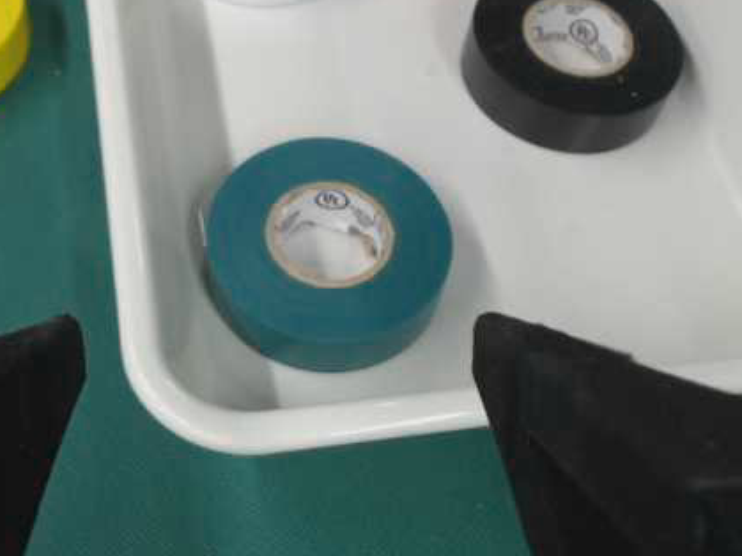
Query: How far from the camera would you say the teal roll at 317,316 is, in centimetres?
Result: 31.7 cm from the camera.
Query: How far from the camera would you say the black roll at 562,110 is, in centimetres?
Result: 36.1 cm from the camera.
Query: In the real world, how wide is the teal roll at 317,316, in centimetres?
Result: 6.9 cm or so.
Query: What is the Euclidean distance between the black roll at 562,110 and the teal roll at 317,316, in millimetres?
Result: About 110 mm.
